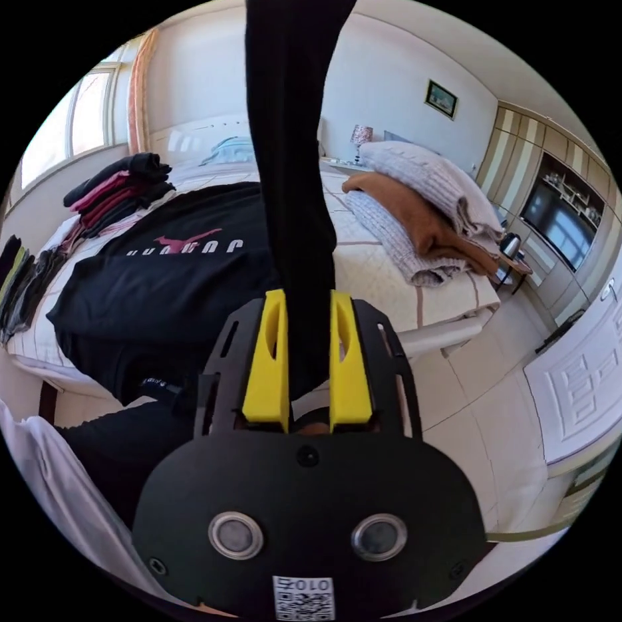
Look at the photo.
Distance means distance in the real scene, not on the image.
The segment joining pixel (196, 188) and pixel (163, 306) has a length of 74.9 centimetres.
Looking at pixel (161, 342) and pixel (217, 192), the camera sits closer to pixel (161, 342).
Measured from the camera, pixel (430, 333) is 36.6 centimetres away.
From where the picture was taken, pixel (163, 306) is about 22.4 centimetres away.
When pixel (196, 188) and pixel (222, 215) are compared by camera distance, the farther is pixel (196, 188).
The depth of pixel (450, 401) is 75.8 centimetres.
